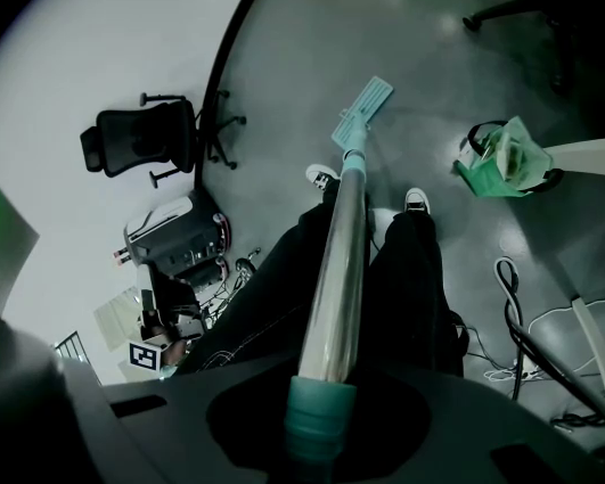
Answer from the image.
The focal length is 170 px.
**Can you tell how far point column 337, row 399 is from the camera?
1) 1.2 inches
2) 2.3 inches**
2

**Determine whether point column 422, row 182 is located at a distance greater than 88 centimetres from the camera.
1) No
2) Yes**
1

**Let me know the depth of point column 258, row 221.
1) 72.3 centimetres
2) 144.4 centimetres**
2

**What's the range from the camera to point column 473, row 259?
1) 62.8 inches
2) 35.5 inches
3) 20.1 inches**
3

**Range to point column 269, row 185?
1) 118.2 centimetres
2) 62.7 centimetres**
1

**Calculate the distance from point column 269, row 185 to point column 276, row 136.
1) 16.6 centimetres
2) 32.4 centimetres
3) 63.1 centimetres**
2

